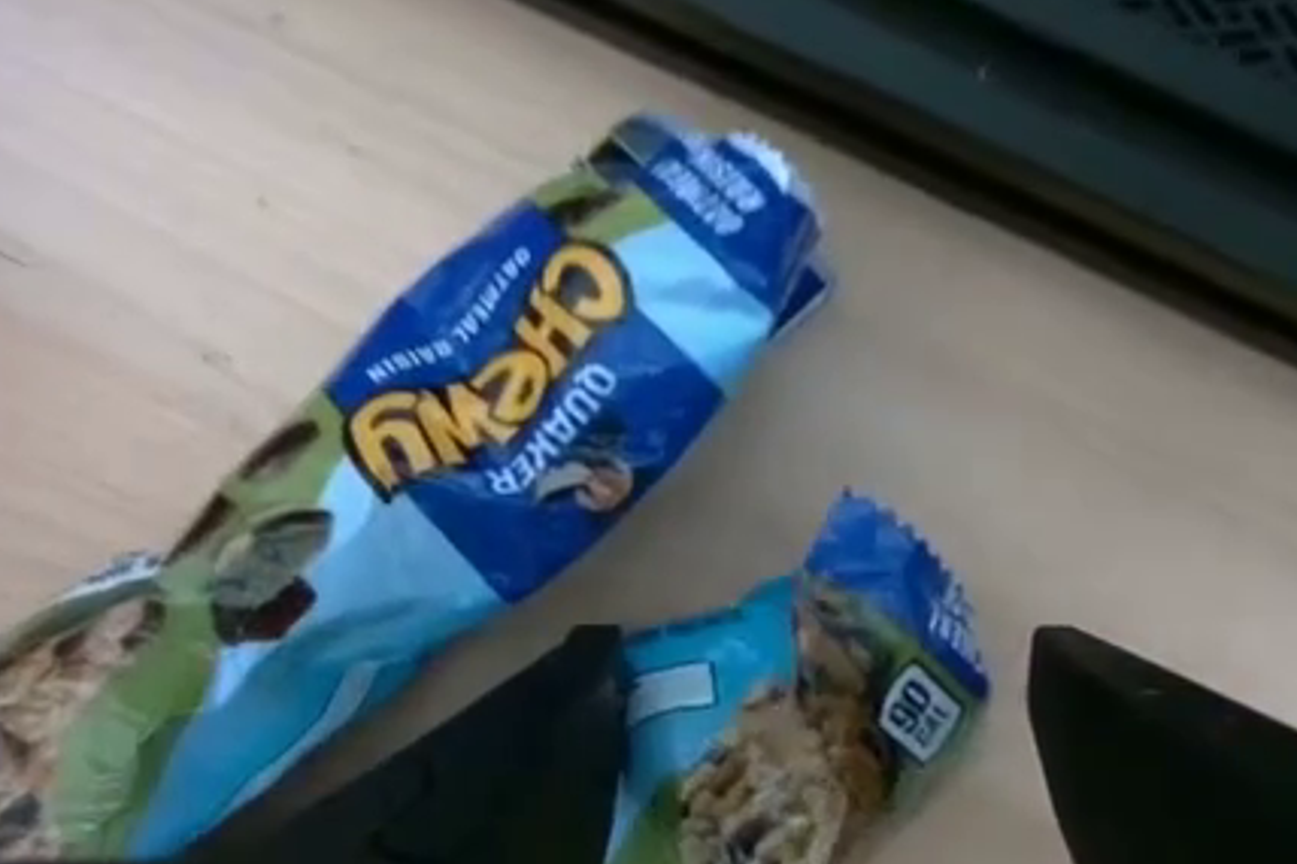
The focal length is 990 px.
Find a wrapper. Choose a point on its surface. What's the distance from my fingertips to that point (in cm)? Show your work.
Where the fingertips would meet: at (830, 664), depth ≈ 10.9 cm
Wrapper: at (525, 389), depth ≈ 9.3 cm
Ahead = object depth − fingertip depth = 9.3 − 10.9 = -1.6 cm
Right of the fingertips ≈ -3.0 cm
Down from the fingertips ≈ -2.9 cm
Total distance = √(ahead² + right² + down²) = √((-1.6)² + (-3.0)² + (-2.9)²) = 4.5 cm
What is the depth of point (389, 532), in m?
0.091
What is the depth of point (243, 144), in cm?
12.2
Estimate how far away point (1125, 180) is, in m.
0.101
